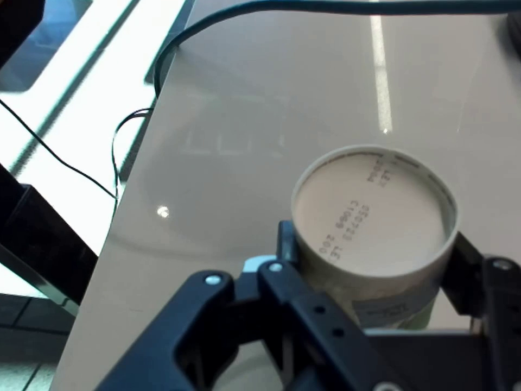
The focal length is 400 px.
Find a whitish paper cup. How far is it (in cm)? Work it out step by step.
Position in the image: (372, 217)
Edge pixels: (305, 171), (439, 286)
Span in pixels = √((439 - 305)² + (286 - 171)²) = 177 px
Physical span ≈ 6.5 cm
Distance from the camera = focal length × physical span / span in pixels = 400 × 6.5 / 177 = 14.7 cm
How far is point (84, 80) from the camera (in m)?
1.688
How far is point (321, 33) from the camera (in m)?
0.436
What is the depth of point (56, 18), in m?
1.960
